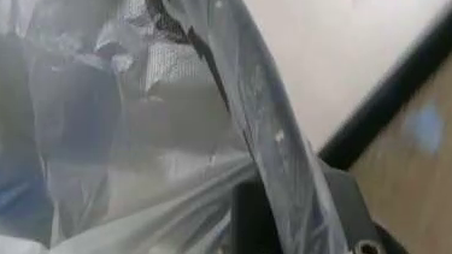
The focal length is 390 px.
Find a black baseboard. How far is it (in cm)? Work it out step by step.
Position in the image: (426, 58)
Edges: (417, 46), (439, 65)
Span in pixels = √((439 − 417)² + (65 − 46)²) = 29 px
Physical span ≈ 3.7 cm
Distance = focal length × physical span / span in pixels = 390 × 3.7 / 29 = 49.8 cm
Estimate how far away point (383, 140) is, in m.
0.506
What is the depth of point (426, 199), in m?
0.445
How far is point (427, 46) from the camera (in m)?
0.489
